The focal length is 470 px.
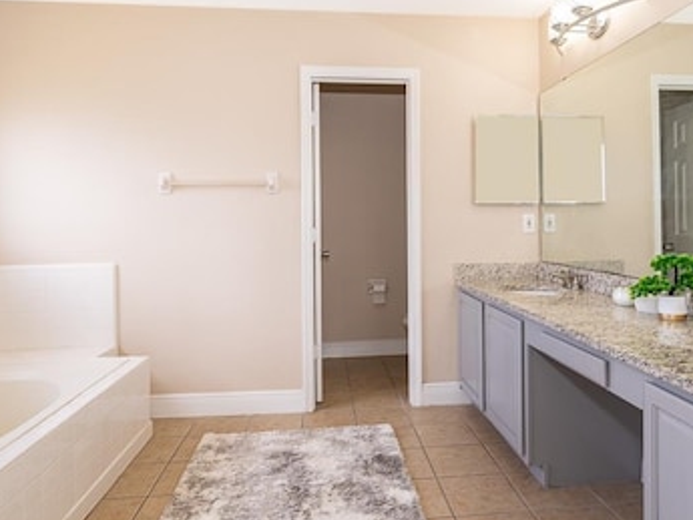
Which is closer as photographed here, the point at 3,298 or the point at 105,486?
the point at 105,486

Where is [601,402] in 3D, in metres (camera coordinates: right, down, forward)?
(1.14, 0.63, 2.08)

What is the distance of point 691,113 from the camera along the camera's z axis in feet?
5.54

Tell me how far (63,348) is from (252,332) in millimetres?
1066

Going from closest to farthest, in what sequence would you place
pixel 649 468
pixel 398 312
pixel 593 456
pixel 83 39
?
pixel 649 468
pixel 593 456
pixel 83 39
pixel 398 312

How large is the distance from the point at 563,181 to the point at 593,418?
134 cm

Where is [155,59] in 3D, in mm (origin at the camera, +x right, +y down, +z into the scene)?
(-1118, -1205, 2834)

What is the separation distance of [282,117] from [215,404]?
70.2 inches

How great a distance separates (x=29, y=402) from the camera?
2437 millimetres

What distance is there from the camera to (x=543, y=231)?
9.68ft

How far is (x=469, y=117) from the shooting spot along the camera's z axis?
9.51 ft

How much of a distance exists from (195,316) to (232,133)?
3.69 ft

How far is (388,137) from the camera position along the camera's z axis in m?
4.24

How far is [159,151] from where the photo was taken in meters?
2.88

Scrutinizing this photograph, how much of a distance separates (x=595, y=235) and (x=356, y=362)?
2334 mm

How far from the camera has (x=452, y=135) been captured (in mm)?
2900

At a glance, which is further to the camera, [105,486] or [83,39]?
[83,39]

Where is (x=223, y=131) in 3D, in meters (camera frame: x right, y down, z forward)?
(-0.72, -0.79, 2.88)

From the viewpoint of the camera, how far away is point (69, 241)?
2.92 metres

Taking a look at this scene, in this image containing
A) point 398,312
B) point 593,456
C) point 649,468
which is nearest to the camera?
point 649,468

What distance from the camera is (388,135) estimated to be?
4.24 m

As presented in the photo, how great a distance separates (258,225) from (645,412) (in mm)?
2229

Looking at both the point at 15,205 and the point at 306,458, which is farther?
the point at 15,205
